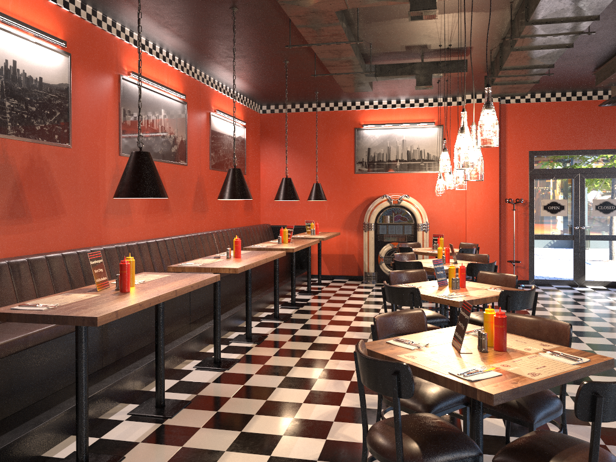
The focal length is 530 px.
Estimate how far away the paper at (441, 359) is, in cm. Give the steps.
Edges: (400, 355), (476, 367)
Actual size ≈ 39.7 cm
Apparent size = sqrt((476 - 400)^2 + (367 - 355)^2) = 77 px
Distance from the camera = focal length * actual size / apparent size = 530 * 39.7 / 77 = 273.3 cm
